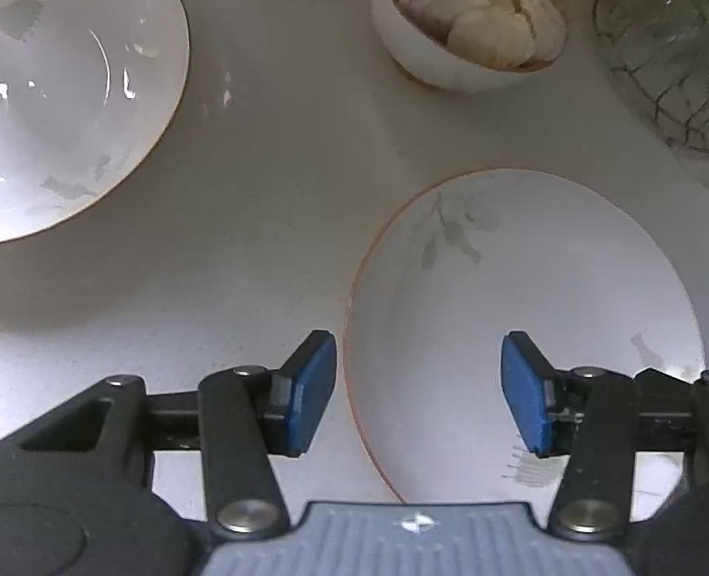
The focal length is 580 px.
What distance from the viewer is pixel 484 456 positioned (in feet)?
0.870

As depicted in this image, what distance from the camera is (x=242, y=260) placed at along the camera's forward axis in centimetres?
26.7

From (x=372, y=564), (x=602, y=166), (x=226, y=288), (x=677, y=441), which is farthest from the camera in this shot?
(x=602, y=166)

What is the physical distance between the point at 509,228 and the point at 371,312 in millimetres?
87

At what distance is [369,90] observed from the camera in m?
0.315

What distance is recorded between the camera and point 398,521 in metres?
0.064

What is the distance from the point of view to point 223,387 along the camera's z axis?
103 millimetres

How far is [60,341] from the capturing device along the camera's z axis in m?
0.231

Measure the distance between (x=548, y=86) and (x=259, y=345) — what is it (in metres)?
0.258

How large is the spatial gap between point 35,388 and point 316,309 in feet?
0.443

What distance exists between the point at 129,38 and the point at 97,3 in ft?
0.108

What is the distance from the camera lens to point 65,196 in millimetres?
239

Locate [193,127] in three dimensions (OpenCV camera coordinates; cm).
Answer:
(-8.2, -7.8, 27.6)

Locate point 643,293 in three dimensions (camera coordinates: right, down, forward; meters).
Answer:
(0.157, 0.006, 0.293)

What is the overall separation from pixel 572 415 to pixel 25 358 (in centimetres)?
22.1

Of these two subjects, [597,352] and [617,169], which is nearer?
[597,352]

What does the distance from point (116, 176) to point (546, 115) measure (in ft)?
0.877

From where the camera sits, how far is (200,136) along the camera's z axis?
0.276 metres

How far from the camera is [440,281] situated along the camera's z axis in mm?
283

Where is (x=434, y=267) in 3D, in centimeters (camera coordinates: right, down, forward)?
(3.9, -1.0, 28.2)

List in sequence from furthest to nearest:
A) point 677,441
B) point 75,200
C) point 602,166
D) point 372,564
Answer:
point 602,166 → point 75,200 → point 677,441 → point 372,564

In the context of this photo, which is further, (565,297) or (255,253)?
(565,297)

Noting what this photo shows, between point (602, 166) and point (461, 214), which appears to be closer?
point (461, 214)
